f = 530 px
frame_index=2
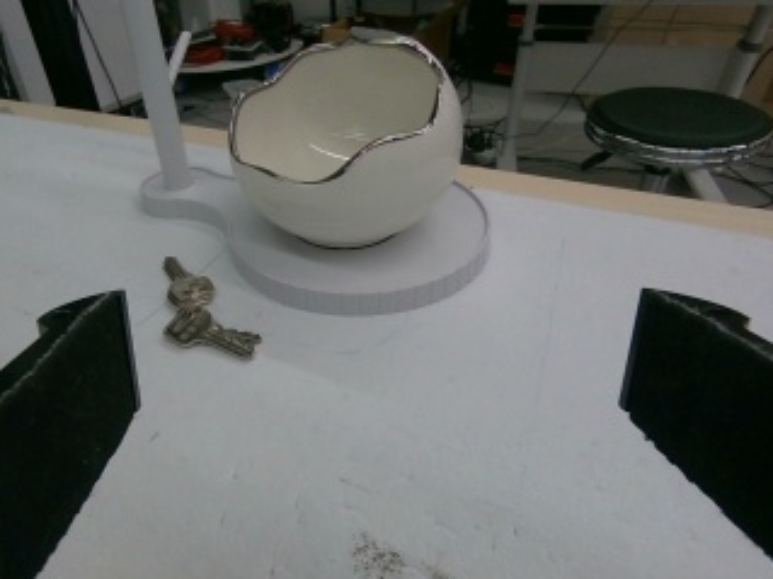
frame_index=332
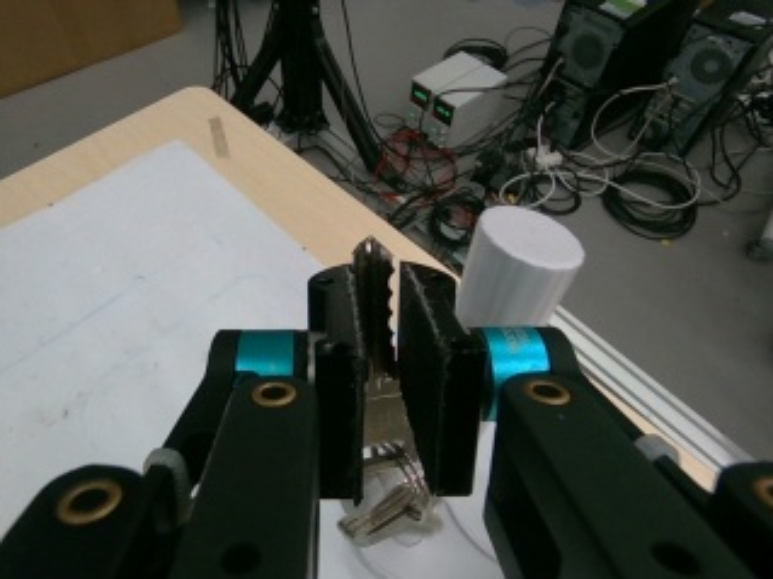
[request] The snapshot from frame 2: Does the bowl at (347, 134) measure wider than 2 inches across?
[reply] Yes
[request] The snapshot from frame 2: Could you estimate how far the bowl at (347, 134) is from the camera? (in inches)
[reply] 13.7
